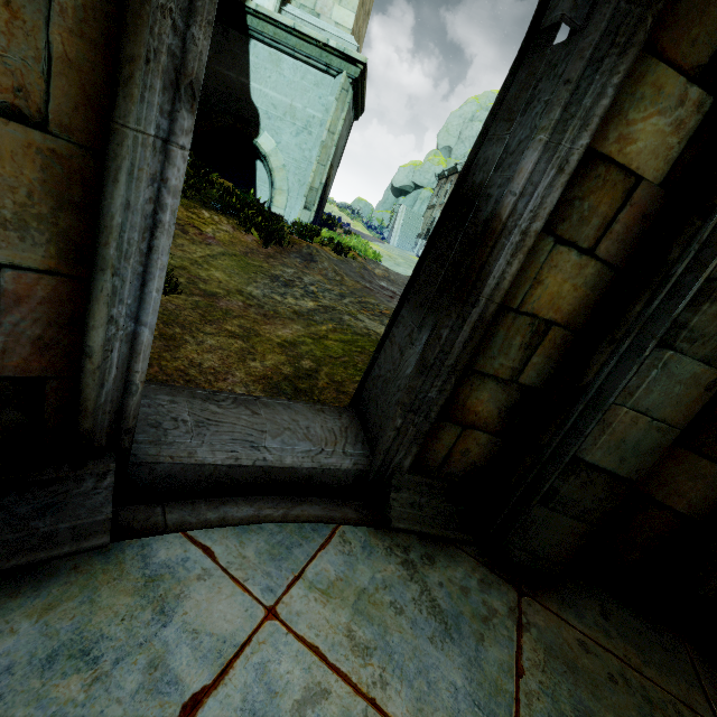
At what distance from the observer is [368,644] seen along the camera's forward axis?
1617mm

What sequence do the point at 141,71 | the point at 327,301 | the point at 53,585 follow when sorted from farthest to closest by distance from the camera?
the point at 327,301
the point at 53,585
the point at 141,71

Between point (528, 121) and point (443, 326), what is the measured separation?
3.58ft

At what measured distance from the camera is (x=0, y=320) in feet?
3.84

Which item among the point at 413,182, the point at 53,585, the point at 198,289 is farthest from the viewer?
the point at 413,182

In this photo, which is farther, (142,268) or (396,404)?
(396,404)

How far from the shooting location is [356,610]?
1.74 meters

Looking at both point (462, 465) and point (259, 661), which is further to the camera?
point (462, 465)

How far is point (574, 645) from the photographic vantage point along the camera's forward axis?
2.03 meters

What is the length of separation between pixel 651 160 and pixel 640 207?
21cm

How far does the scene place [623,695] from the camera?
1.88m

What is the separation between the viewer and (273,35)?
9.63 meters

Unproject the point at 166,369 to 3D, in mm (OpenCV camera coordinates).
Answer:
(-1738, 96, 3242)

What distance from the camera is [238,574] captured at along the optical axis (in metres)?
1.68

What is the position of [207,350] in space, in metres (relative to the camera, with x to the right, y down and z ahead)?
(-1.59, -0.09, 3.79)

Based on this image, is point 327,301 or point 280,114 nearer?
point 327,301

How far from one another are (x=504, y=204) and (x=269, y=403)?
1.89m

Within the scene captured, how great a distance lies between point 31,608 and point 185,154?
170 centimetres

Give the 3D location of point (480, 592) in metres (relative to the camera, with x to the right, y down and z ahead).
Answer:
(0.72, 1.38, 2.12)

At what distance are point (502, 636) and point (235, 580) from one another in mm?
1433

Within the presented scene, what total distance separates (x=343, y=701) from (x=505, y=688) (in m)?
0.83

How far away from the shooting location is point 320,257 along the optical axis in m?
8.96

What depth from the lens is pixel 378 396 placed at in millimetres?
2590
